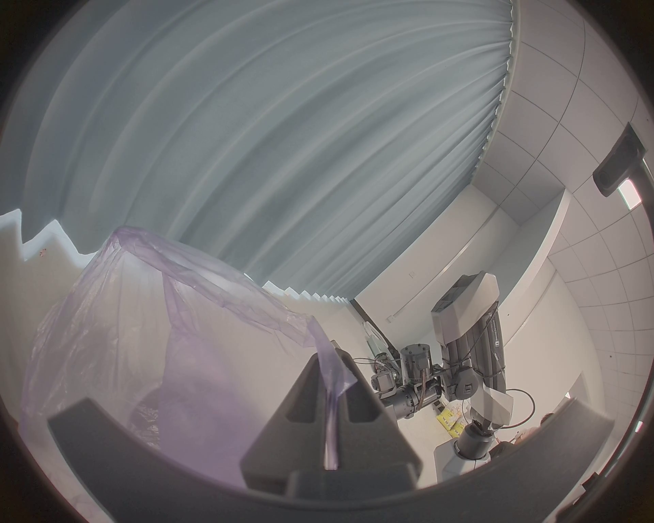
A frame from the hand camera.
The photo places point column 367, row 223 at a depth of 1.11 m.
Point column 465, row 156 lies at roughly 1.31 m from the camera.
From the lens, point column 464, row 268 is about 2.03 m away.
